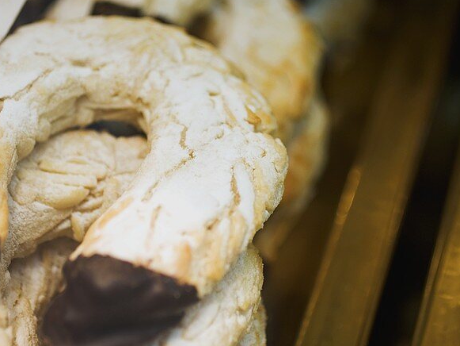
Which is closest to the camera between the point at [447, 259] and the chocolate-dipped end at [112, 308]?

chocolate-dipped end at [112, 308]

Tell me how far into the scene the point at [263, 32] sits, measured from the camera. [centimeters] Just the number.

46.3

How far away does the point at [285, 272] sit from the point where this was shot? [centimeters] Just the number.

44.5

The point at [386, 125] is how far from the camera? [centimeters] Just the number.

50.9

